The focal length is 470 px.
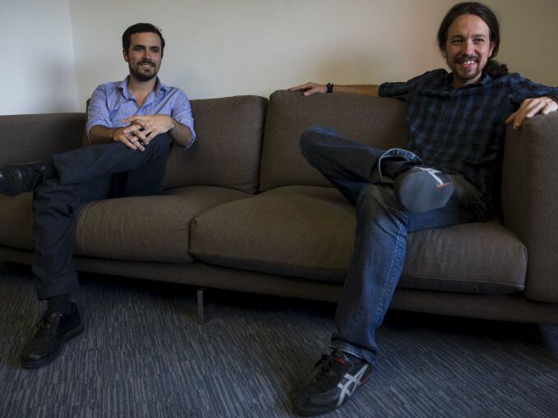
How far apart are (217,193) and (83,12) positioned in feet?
5.32

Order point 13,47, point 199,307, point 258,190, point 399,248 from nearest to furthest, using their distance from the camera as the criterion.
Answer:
point 399,248 < point 199,307 < point 258,190 < point 13,47

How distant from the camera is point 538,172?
119 cm

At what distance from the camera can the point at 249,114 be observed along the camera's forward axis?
84.4 inches

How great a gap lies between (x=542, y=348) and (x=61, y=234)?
1.56m

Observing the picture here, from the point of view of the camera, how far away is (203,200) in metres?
1.79

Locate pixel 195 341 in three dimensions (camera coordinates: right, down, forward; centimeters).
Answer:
(-26, 42, 150)

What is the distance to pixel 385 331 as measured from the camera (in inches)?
60.7

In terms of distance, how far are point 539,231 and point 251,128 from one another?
4.26ft

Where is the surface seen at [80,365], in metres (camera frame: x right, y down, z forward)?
(-0.57, 0.45, 1.37)

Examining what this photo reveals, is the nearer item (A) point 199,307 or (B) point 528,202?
(B) point 528,202

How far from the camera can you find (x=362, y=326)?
1165 mm

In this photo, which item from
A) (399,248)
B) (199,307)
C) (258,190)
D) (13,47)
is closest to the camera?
(399,248)

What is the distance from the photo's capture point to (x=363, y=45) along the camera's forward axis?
7.61 ft

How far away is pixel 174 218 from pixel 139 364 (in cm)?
47

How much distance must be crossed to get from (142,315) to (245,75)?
143 centimetres

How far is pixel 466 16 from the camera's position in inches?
64.0

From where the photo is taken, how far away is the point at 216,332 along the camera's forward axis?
5.11 ft

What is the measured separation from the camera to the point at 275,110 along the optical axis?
2102mm

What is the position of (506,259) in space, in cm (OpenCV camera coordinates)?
(60, 13, 121)

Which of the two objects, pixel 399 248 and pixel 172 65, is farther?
pixel 172 65

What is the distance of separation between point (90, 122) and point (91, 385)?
1222mm

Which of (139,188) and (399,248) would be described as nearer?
(399,248)
